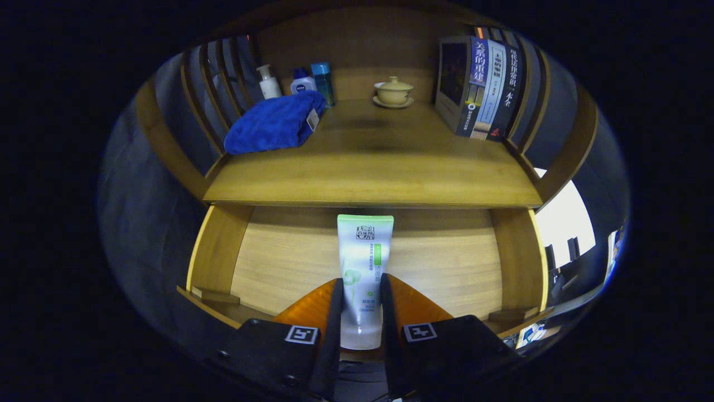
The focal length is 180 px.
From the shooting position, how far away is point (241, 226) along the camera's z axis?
32.1 centimetres

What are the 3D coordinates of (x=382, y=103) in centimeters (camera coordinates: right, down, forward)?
(4.7, -27.3, 34.9)

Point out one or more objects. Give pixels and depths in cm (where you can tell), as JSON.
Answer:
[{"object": "open wooden drawer", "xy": [278, 263], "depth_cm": 29.8}, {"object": "white tube", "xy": [363, 274]}, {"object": "bench", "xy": [368, 173], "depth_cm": 23.6}]

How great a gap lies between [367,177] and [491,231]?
28.7 centimetres

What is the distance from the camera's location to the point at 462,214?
33.3 cm

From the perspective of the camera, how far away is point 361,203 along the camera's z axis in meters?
0.211

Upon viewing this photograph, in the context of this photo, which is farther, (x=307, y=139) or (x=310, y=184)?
(x=307, y=139)

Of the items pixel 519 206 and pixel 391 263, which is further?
pixel 391 263

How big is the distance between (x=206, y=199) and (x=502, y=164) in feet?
1.706

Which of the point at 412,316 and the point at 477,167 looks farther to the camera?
the point at 477,167

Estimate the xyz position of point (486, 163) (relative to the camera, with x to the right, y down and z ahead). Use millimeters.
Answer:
(201, -83, 237)

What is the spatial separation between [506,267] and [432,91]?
0.514 m

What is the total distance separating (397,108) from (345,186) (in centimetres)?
28.6

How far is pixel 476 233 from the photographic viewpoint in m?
0.307

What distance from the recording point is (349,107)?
1.260 feet

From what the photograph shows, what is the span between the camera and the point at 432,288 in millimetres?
259

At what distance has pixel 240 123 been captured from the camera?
266 millimetres

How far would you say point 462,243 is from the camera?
0.299 meters
